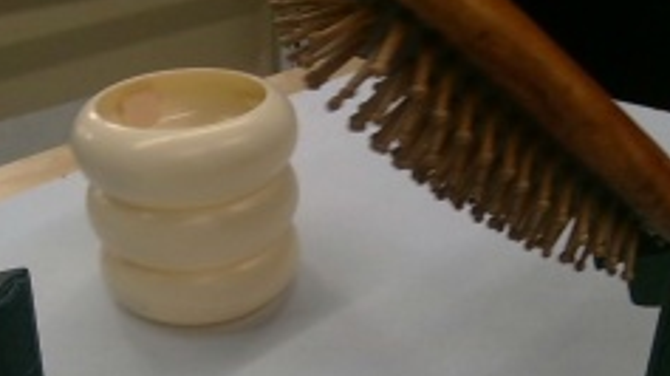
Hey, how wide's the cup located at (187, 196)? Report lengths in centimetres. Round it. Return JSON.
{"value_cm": 10}
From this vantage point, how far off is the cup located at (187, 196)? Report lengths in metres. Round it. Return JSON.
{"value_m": 0.25}
